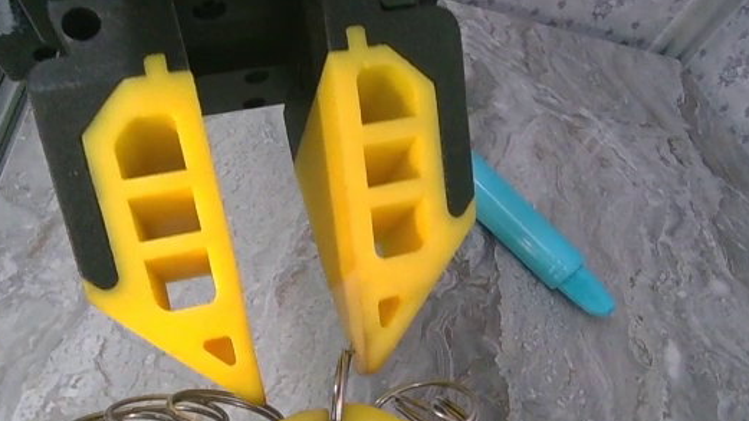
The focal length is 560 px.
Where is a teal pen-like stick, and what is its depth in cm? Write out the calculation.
Pixel: (513, 220)
Edge pixels: (518, 257), (550, 224)
Size in the image = √((550 − 518)² + (257 − 224)²) = 46 px
Actual size ≈ 3.1 cm
Distance = focal length × actual size / size in the image = 560 × 3.1 / 46 = 37.7 cm
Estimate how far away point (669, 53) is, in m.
0.75
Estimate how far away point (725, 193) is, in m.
0.55
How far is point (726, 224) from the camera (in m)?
0.52
